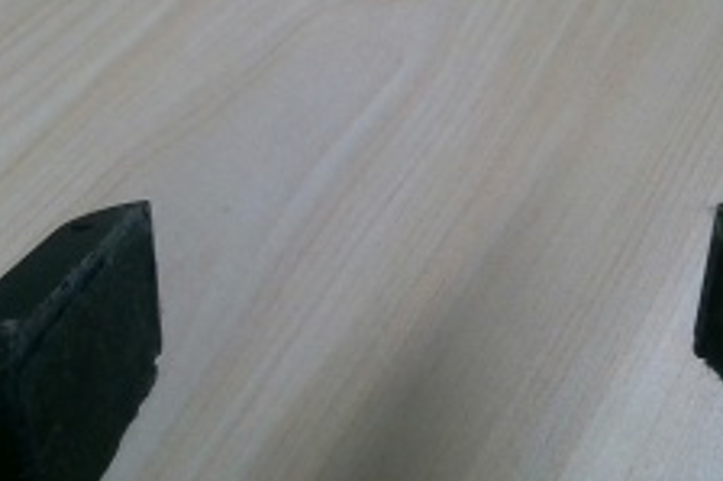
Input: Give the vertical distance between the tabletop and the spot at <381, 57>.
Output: Roughly 0 millimetres.
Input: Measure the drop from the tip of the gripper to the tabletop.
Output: Roughly 47 millimetres.
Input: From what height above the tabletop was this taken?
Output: Roughly 151 millimetres.
